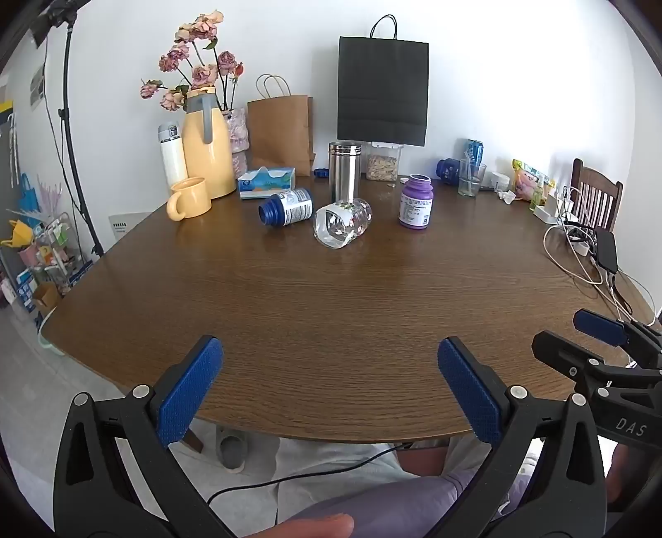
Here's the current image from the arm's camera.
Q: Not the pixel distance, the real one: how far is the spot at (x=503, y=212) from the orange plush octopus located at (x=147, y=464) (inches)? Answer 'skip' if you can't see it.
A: skip
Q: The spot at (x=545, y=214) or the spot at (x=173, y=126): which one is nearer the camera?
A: spot at (x=173, y=126)
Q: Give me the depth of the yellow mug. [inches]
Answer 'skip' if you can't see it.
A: 20.6
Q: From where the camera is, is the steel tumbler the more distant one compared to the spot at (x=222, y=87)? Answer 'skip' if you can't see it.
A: no
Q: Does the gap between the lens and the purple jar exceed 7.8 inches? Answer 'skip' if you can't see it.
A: yes
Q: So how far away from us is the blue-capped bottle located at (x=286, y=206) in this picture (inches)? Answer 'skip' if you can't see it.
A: 18.1
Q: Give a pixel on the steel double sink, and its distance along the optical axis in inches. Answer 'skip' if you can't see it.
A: skip
